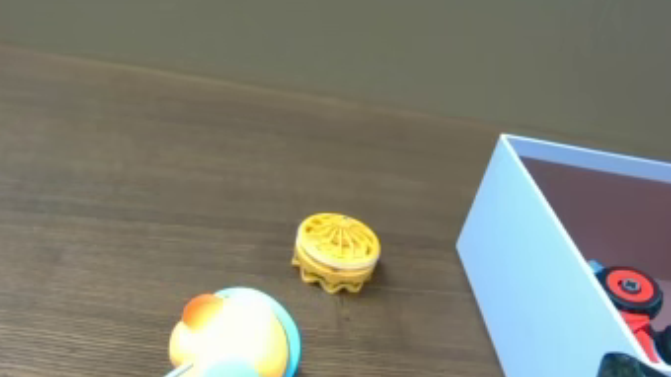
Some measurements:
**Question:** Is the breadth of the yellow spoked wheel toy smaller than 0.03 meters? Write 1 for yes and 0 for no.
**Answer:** 0

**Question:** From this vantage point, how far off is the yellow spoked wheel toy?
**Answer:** 0.386 meters

